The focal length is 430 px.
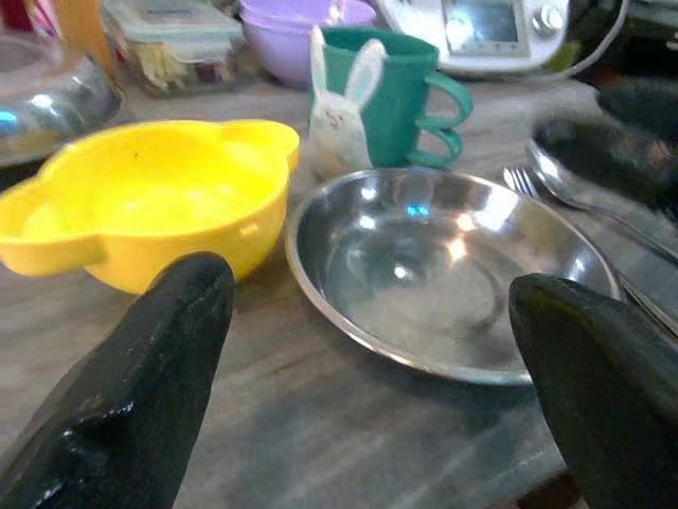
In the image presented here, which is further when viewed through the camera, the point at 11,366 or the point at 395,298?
the point at 395,298

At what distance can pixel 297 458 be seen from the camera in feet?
0.50

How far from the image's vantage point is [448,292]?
0.742 ft

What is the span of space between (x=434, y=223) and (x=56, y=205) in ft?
0.64

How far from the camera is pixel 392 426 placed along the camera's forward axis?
0.17m

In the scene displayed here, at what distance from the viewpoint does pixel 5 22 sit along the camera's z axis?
0.39 metres

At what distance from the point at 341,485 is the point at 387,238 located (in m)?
0.14

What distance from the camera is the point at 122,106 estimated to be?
323 millimetres

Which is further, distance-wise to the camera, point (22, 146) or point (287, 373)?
point (22, 146)

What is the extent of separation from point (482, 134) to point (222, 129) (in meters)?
0.27

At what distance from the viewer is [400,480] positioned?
15.0 centimetres

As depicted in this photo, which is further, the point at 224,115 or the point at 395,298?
the point at 224,115

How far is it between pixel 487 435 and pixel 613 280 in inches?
3.87

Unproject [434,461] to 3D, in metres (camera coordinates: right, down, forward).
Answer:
(0.034, 0.077, 0.157)

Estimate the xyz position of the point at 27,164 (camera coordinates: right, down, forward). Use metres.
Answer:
(-0.198, -0.056, 0.266)

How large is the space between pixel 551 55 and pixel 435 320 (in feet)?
1.67

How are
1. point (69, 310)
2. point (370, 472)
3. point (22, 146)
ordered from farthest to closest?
point (22, 146)
point (69, 310)
point (370, 472)

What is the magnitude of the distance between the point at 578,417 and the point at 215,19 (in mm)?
462

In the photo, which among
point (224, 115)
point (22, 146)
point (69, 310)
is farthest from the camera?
point (224, 115)

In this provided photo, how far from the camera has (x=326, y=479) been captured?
14.8 centimetres

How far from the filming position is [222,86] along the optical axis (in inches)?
17.11

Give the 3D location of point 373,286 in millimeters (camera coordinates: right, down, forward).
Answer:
(16, 17, 222)

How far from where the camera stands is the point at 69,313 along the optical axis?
193 millimetres
